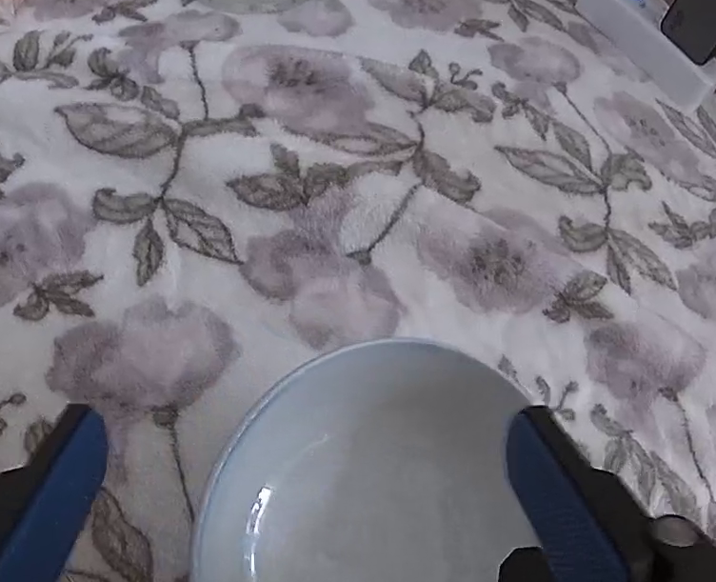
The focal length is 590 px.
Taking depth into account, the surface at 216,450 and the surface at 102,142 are 0.14 metres apart.
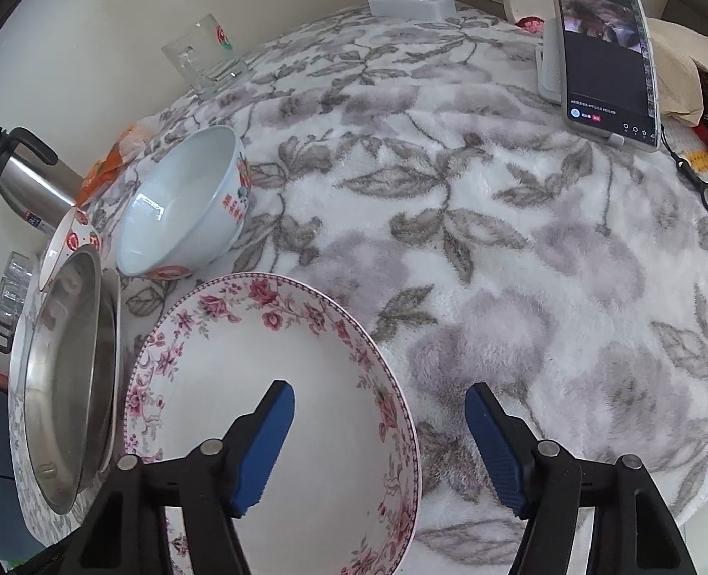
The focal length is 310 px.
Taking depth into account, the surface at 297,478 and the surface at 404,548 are 0.06 metres apart.
